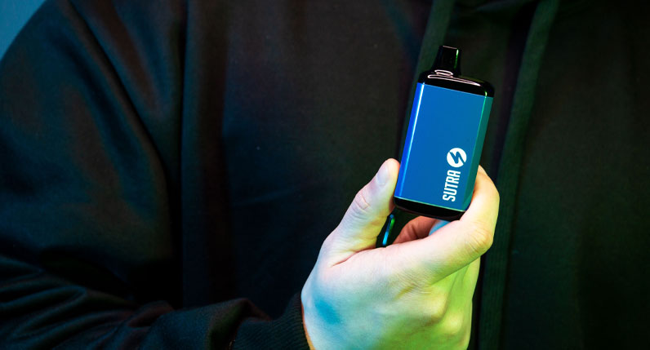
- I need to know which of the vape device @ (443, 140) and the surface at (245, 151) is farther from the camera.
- The surface at (245, 151) is farther.
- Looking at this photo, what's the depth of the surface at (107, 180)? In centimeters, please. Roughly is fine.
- 46 cm from the camera.
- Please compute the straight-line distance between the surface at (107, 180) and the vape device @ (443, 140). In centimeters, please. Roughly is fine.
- Approximately 23 cm.
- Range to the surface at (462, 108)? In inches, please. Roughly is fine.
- I'd estimate 14 in.
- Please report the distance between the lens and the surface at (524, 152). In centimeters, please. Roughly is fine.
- The depth is 47 cm.
